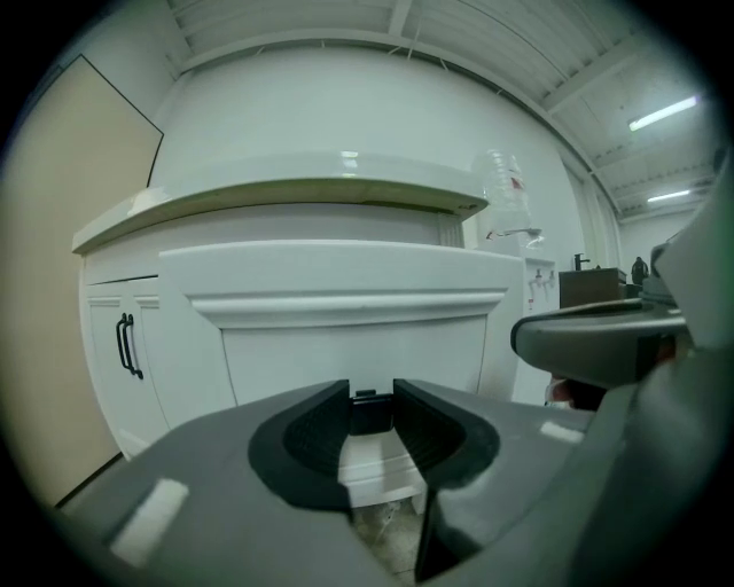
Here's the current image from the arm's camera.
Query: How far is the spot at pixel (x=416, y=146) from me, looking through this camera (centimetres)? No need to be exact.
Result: About 72 cm.
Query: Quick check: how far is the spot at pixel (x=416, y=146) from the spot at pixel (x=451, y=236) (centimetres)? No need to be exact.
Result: About 83 cm.
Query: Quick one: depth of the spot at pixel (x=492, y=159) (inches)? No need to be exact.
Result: About 24 in.
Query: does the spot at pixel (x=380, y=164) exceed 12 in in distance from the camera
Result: No.
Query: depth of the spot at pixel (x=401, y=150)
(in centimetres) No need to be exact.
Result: About 71 cm.
